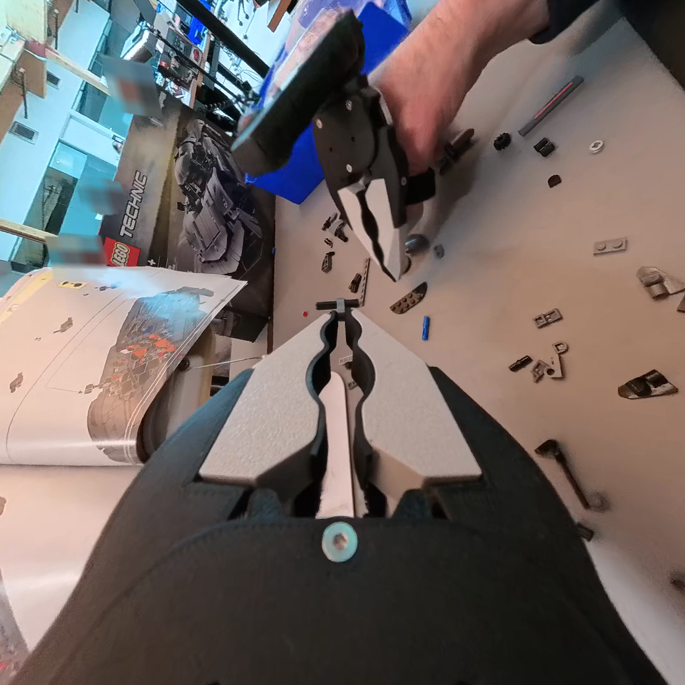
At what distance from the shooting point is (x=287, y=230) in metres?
0.56

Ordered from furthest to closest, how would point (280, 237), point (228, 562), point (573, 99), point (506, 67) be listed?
point (280, 237), point (506, 67), point (573, 99), point (228, 562)

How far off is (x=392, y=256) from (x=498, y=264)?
91 millimetres

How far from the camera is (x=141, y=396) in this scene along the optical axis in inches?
8.61

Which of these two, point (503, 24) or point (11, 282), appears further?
point (11, 282)

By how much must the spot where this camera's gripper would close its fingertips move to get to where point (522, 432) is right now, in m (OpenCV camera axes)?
(0.132, 0.081, 0.059)

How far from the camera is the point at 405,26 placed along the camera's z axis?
324 millimetres

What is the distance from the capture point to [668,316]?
0.555 ft

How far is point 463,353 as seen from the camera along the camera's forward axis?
25.5 cm

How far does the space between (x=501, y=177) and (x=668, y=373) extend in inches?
7.89

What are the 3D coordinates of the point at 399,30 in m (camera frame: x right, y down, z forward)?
(0.064, -0.353, 0.325)

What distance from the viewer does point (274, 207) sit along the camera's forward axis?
2.051 feet

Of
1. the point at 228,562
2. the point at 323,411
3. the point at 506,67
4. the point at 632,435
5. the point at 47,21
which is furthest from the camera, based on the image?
the point at 47,21

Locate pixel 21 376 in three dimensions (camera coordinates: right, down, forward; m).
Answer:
(-0.264, 0.028, 0.236)

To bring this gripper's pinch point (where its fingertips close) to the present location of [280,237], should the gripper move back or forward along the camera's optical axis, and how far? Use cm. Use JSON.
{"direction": "forward", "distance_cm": 42.5}

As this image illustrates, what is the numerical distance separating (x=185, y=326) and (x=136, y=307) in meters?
0.06

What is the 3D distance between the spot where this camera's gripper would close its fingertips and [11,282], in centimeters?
750.9

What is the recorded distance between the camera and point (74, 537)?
191mm

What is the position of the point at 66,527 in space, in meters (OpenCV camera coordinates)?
(-0.187, 0.125, 0.194)

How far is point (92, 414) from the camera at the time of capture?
0.21 metres

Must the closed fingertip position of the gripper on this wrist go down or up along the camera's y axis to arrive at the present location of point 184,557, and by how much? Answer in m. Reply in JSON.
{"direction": "down", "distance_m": 0.051}

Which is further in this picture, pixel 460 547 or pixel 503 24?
pixel 503 24

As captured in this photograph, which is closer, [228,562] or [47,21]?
[228,562]

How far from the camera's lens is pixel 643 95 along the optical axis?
199 mm

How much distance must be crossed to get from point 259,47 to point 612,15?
15.897 feet

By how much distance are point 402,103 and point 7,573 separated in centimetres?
42.5

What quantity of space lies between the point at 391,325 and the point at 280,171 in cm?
33.4
